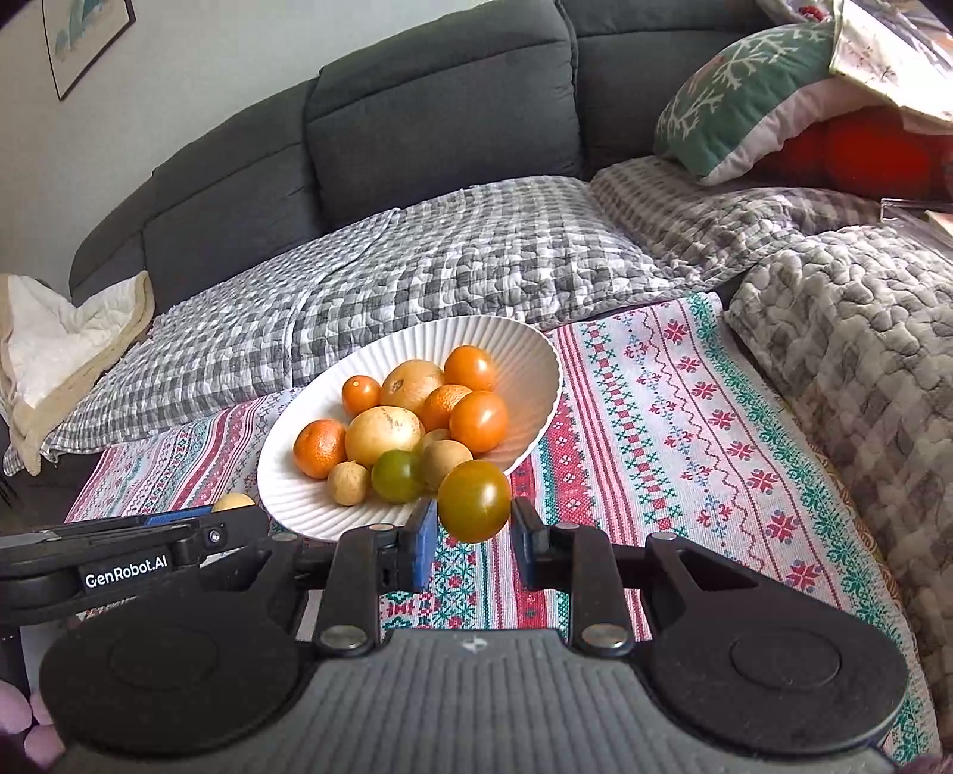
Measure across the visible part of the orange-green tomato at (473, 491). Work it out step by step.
Real size ≈ 2.7 cm
Edge pixels: (473, 460), (473, 542)
Size in pixels = 542 - 460 = 82 px
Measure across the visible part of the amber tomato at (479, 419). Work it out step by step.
Real size ≈ 3.1 cm
Edge pixels: (456, 403), (503, 437)
Size in pixels = sqrt((503 - 456)^2 + (437 - 403)^2) = 58 px
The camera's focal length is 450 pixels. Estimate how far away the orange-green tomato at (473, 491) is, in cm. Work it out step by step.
Depth = focal length * real size / size in pixels = 450 * 2.7 / 82 = 14.8 cm
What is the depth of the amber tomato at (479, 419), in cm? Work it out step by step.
Depth = focal length * real size / size in pixels = 450 * 3.1 / 58 = 24.1 cm
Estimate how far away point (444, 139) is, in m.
0.719
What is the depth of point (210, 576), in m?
0.069
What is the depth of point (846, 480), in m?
0.173
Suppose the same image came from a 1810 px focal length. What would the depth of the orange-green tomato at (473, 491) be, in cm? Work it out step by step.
Depth = focal length * real size / size in pixels = 1810 * 2.7 / 82 = 59.6 cm
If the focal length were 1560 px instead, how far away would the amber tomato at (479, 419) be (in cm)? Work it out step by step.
Depth = focal length * real size / size in pixels = 1560 * 3.1 / 58 = 83.4 cm
